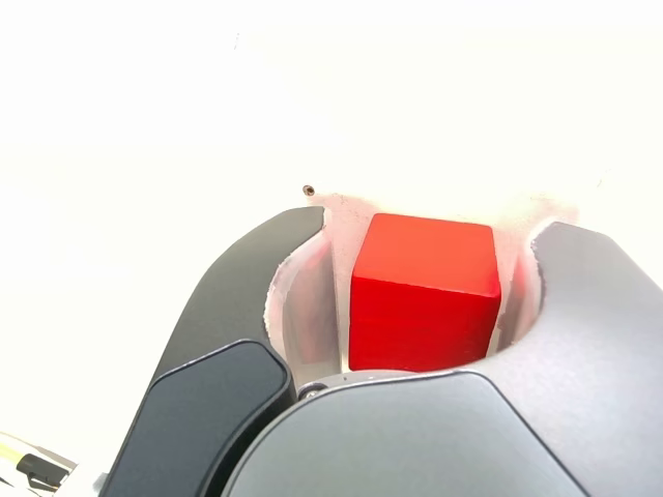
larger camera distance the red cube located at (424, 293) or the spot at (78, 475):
The spot at (78, 475)
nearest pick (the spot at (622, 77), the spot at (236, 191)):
The spot at (622, 77)
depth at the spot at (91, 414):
0.286 metres
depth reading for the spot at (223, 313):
0.080 metres
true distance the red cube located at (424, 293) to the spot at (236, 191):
0.085 metres
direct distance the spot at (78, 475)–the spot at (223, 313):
0.359 metres
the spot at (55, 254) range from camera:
0.206 metres
